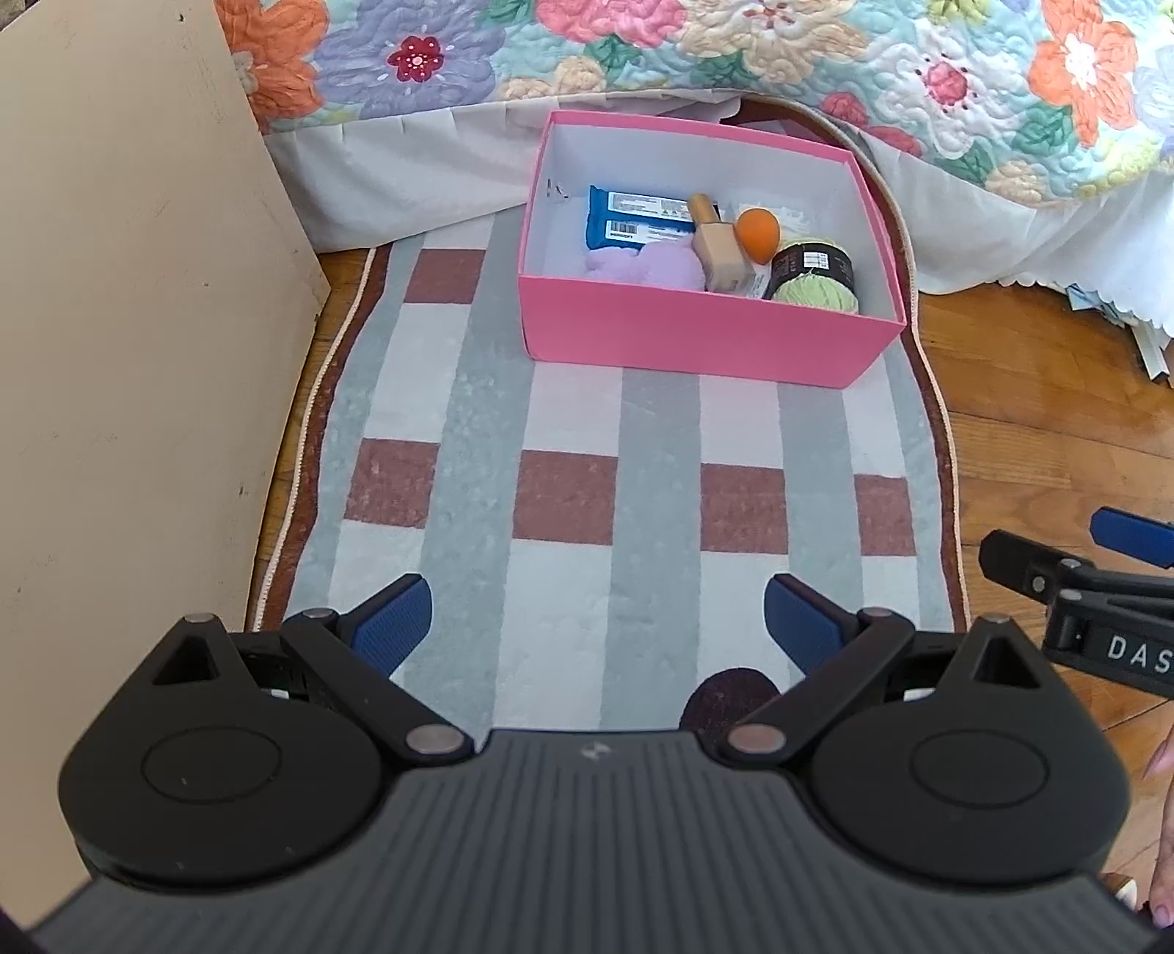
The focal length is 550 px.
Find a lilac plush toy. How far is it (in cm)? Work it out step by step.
Position in the image: (670, 263)
Edges: (586, 264), (700, 264)
Size in pixels = 700 - 586 = 114 px
True size: about 9.7 cm
Distance from the camera = focal length * true size / size in pixels = 550 * 9.7 / 114 = 46.8 cm
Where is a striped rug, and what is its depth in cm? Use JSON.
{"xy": [596, 528], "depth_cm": 38.8}
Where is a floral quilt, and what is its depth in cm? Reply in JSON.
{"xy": [882, 64], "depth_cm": 31.8}
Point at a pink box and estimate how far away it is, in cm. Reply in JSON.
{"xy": [577, 319], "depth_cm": 38.3}
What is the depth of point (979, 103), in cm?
29.8
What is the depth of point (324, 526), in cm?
37.7
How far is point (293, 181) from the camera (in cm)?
40.8
